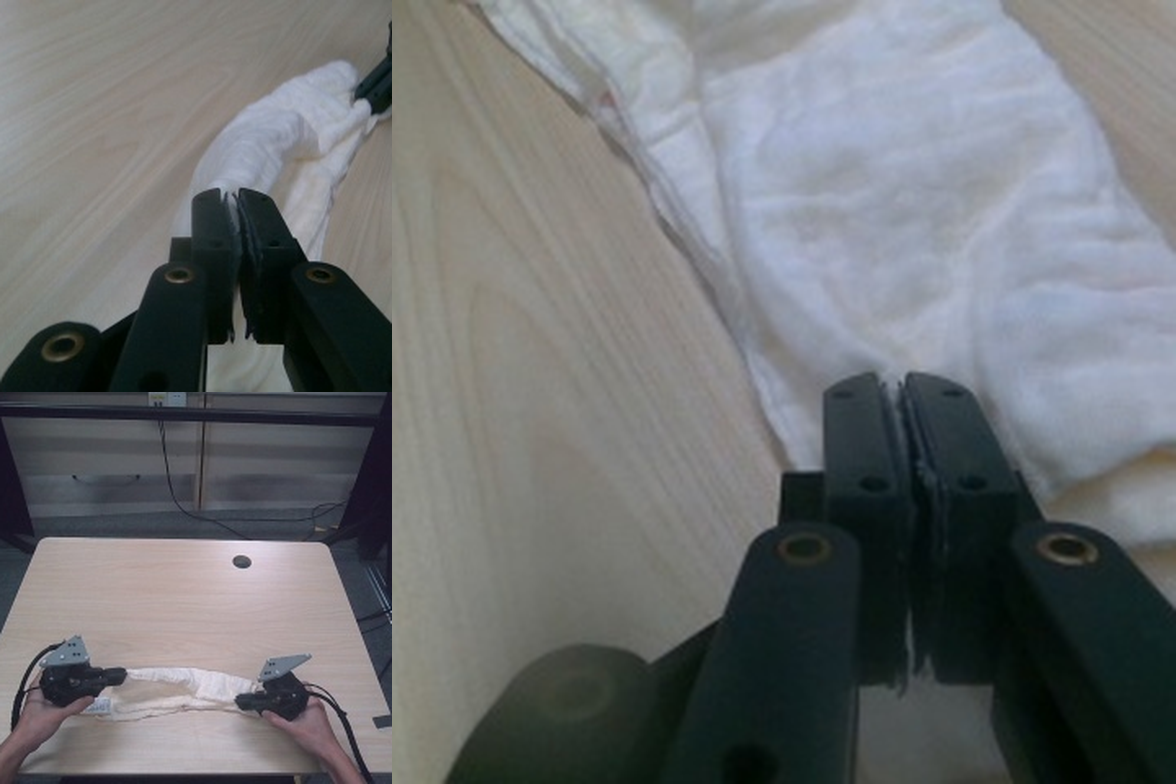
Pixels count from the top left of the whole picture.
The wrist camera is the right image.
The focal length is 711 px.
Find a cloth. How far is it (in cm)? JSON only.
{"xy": [922, 197], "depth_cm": 11.3}
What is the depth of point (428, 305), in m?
0.150
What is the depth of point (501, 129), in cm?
17.1
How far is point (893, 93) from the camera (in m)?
0.130
